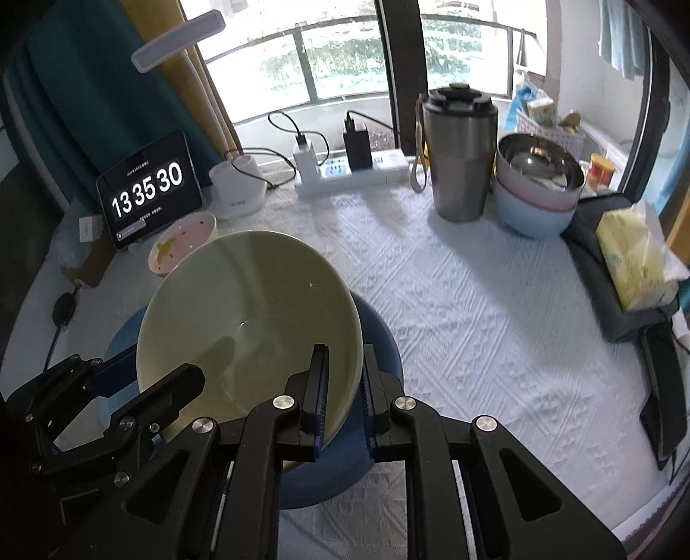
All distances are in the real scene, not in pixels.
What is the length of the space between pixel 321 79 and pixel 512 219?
1823 millimetres

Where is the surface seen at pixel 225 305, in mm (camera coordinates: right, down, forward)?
(-73, 15, 156)

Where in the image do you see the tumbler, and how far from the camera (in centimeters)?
(462, 160), 24.8 centimeters

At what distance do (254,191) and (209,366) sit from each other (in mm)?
359

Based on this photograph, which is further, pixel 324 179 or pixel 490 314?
pixel 324 179

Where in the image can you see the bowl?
(246,319)

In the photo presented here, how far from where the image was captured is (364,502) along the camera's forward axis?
157 mm

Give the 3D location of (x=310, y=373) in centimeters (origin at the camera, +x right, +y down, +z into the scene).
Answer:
(-1.2, 3.5, 9.6)

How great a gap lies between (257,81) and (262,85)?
5.7 centimetres

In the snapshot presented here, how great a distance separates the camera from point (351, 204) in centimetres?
37.9

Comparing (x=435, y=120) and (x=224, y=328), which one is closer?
(x=224, y=328)

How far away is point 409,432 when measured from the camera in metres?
0.070

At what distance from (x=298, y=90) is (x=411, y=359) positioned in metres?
1.964

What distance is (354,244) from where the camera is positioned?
12.97 inches

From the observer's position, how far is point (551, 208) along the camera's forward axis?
211 mm

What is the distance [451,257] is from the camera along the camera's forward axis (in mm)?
288

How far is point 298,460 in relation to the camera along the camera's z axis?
6.6cm

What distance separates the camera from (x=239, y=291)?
15.6cm

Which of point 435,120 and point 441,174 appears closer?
point 435,120
